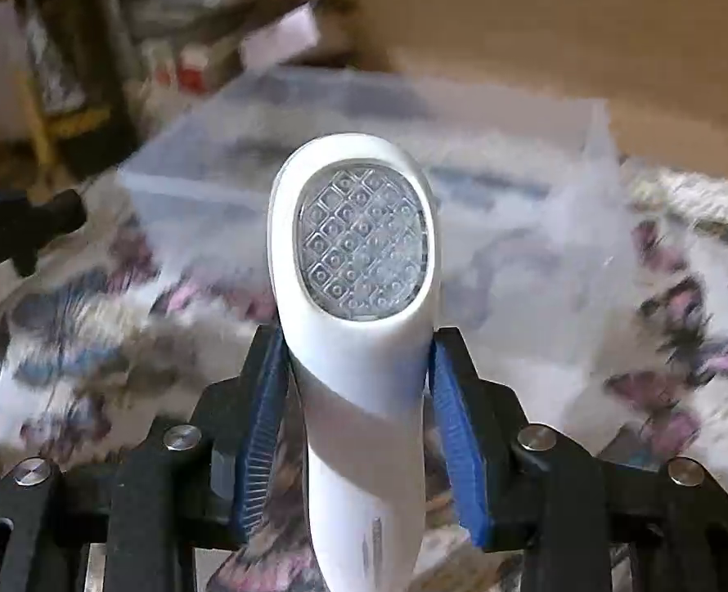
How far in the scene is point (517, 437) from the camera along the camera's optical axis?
0.261ft

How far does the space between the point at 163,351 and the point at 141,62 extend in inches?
10.49

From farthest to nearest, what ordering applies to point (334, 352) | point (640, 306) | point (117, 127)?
1. point (117, 127)
2. point (640, 306)
3. point (334, 352)

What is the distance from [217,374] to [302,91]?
0.713ft

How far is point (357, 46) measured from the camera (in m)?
0.416

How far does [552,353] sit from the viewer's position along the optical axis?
22.9 cm

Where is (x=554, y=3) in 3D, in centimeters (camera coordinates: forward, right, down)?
(33.2, 15.6, -22.7)

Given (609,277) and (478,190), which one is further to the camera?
(478,190)

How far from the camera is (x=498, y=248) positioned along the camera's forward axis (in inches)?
7.68

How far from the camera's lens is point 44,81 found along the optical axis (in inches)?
12.35

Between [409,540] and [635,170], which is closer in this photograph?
[409,540]

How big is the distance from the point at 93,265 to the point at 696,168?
491mm

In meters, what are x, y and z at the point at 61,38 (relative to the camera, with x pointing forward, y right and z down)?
(0.295, -0.230, -0.187)

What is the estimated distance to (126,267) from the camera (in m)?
0.294

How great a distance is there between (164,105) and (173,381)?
26.3 cm

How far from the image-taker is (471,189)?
34.4 centimetres

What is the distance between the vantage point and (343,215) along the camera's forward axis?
10.2 centimetres

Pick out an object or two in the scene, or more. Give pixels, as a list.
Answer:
- clear plastic bin [532,186]
